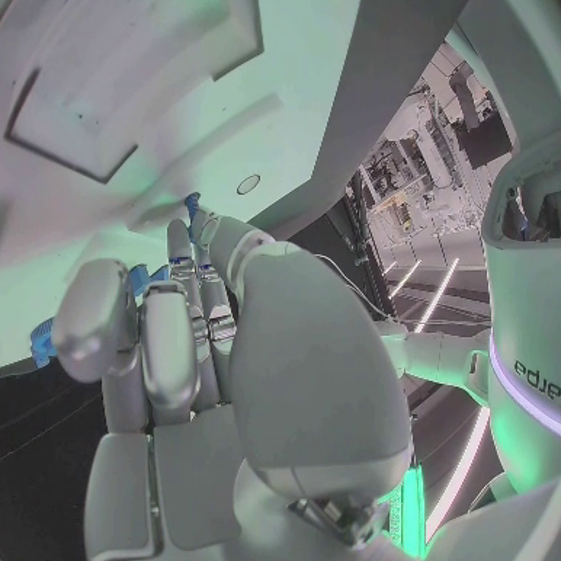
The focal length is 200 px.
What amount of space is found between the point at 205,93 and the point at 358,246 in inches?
28.44

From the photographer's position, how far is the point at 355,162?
1.038 ft

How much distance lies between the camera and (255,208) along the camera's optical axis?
22.9 centimetres

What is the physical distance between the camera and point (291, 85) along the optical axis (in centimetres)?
9.0

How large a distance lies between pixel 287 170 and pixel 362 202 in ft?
1.781

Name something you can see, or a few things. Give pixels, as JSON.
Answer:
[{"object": "board", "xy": [131, 54]}]

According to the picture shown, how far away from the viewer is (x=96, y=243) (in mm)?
89

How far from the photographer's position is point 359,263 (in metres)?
0.712

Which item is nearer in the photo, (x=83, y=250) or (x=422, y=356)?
(x=83, y=250)

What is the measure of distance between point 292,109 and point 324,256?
1.976ft

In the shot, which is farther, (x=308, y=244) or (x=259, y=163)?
(x=308, y=244)

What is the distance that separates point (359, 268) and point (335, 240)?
0.415 feet

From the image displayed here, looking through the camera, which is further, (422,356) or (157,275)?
(422,356)

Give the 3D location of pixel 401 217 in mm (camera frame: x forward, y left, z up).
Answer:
(3313, -2317, 951)

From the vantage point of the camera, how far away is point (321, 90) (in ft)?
0.353

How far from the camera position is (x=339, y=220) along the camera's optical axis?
72.6 cm

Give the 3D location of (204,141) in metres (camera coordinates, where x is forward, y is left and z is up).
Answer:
(0.087, 0.038, 0.058)

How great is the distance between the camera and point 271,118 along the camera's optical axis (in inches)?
4.17
